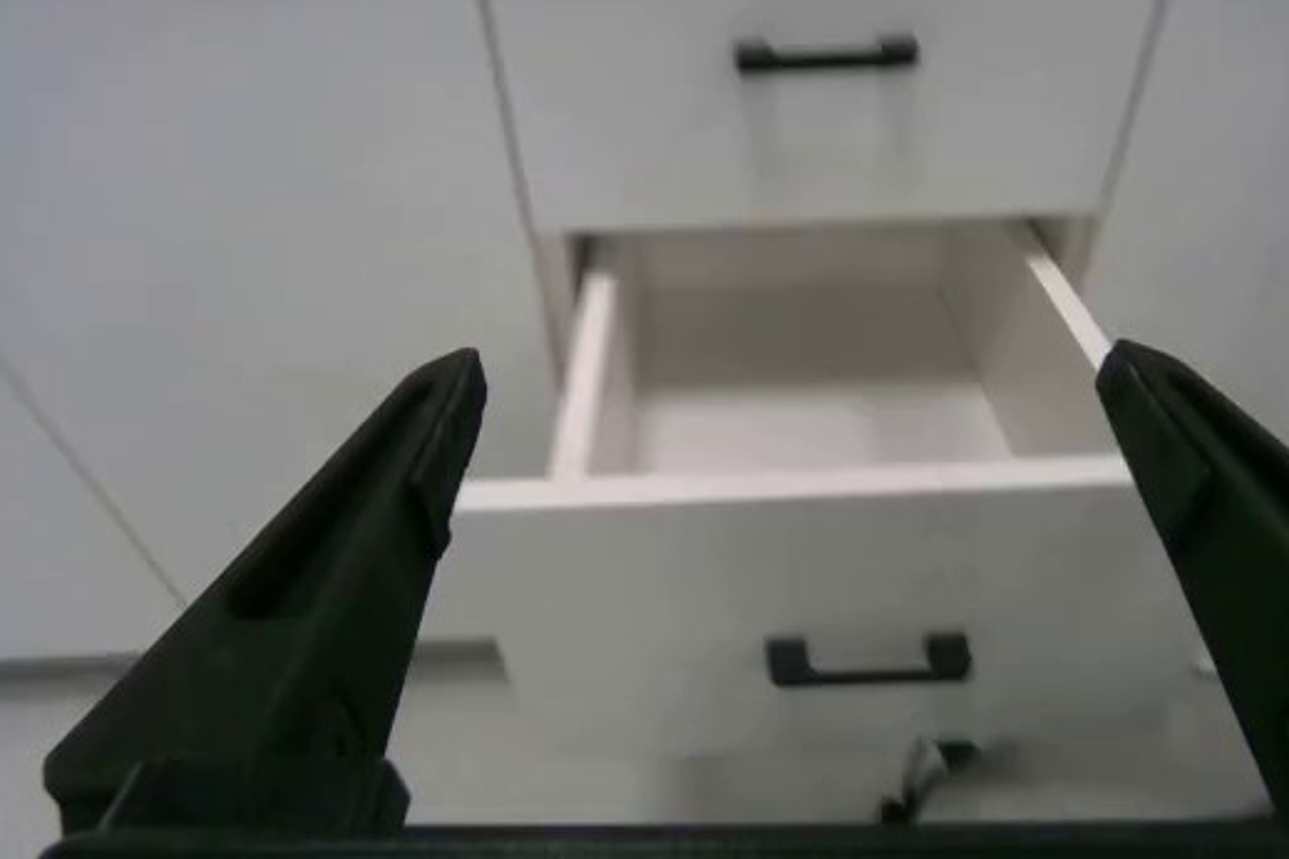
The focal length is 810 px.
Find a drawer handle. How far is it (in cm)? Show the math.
Location: (761, 60)
Edges: (736, 58), (917, 52)
Apparent size = √((917 - 736)² + (58 - 52)²) = 181 px
Real size ≈ 10.2 cm
Distance = focal length × real size / apparent size = 810 × 10.2 / 181 = 45.6 cm
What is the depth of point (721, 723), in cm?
44.3
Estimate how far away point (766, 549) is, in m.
0.351
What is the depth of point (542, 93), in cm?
46.6
